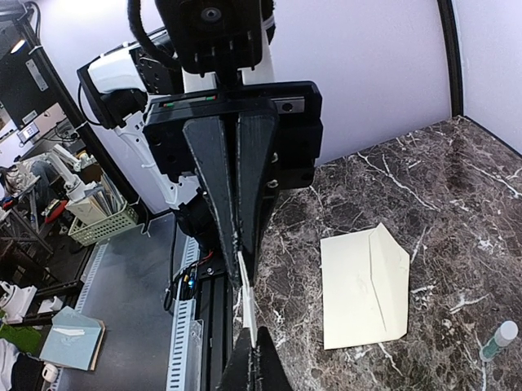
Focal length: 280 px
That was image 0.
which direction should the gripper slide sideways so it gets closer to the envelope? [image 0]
right
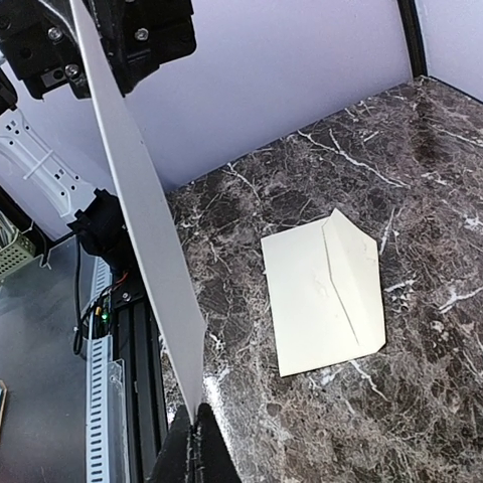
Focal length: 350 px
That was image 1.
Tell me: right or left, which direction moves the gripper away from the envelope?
left
